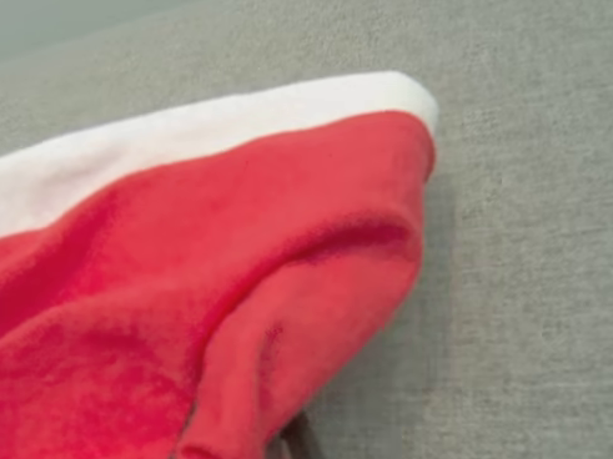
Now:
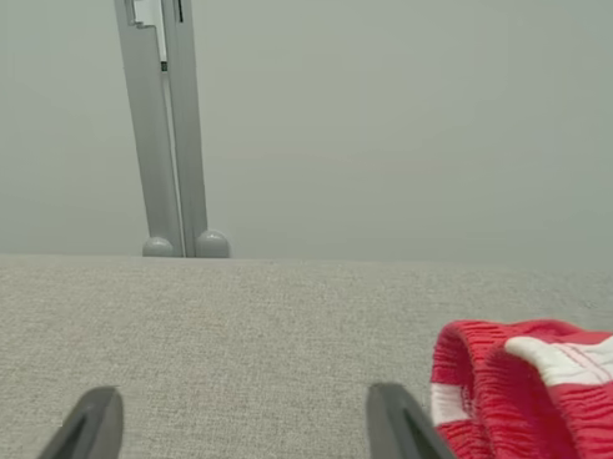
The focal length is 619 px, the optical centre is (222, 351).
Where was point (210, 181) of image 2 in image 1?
out of view
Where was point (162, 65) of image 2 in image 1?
out of view
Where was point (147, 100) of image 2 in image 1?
out of view
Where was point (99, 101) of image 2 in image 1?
out of view
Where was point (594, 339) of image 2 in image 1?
moved
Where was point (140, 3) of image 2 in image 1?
out of view
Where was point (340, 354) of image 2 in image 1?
out of view
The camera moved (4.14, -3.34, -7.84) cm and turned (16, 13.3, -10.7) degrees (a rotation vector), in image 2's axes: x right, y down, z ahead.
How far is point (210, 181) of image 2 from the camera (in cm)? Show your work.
Same point in image 1: out of view, so can't triangulate
Depth by eye ≈ 71.7 cm
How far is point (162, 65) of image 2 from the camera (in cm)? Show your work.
Same point in image 1: out of view, so can't triangulate
Depth by eye ≈ 64.5 cm
